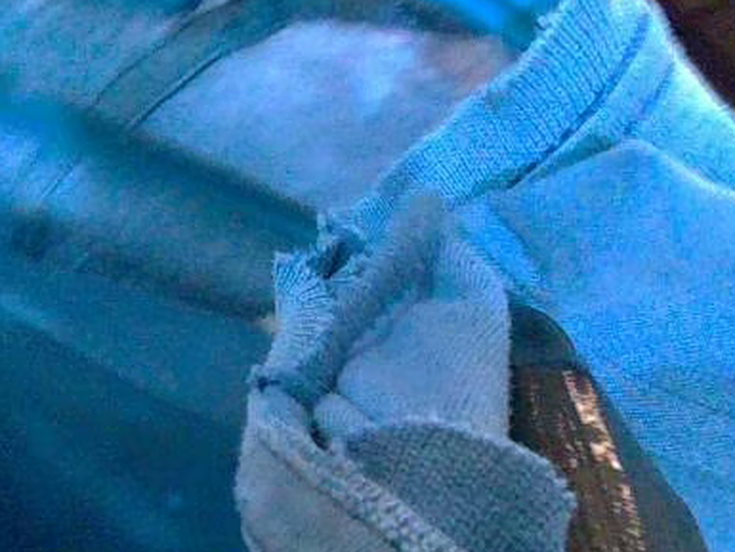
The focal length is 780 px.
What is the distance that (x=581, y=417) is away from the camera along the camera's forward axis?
6.9 centimetres

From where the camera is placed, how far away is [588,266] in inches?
4.08

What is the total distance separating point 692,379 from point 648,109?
37 mm

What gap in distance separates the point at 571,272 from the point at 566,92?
2.4cm

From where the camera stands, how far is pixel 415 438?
60 mm

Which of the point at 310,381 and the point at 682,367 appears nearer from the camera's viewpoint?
the point at 310,381

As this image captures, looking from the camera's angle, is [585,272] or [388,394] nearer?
[388,394]

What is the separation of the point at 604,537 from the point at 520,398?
15 millimetres

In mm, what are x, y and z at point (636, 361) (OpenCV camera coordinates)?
(37, 12, 106)

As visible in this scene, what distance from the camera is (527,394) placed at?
0.234ft

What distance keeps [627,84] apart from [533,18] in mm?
19

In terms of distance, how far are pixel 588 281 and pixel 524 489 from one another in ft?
0.170

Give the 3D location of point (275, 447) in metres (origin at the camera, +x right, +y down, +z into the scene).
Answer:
(-0.007, 0.014, 0.062)

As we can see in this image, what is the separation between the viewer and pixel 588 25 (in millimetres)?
91

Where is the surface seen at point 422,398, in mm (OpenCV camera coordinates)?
(5, 11, 68)

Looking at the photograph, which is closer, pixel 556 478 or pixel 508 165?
pixel 556 478

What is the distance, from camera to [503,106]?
0.316 feet

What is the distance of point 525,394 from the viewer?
0.234 ft

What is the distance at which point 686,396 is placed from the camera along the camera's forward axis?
10.6cm

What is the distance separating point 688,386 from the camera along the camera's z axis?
0.105m
